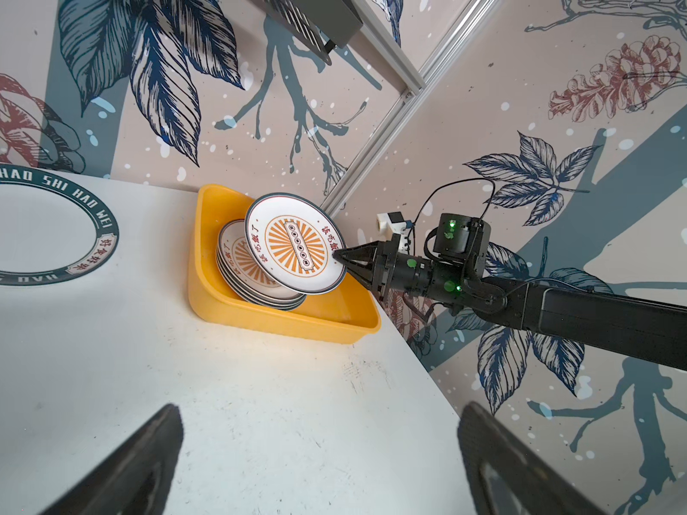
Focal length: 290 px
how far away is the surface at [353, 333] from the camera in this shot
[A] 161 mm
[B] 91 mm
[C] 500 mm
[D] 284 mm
[C] 500 mm
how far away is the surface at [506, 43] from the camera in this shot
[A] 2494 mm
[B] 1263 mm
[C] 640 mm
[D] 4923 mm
[C] 640 mm
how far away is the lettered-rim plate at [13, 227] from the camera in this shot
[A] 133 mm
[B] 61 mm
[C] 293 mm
[C] 293 mm
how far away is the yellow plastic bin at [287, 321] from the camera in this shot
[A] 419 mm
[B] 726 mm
[A] 419 mm
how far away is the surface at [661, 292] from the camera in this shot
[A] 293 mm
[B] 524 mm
[B] 524 mm
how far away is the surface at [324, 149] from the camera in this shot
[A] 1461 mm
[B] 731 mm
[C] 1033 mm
[B] 731 mm
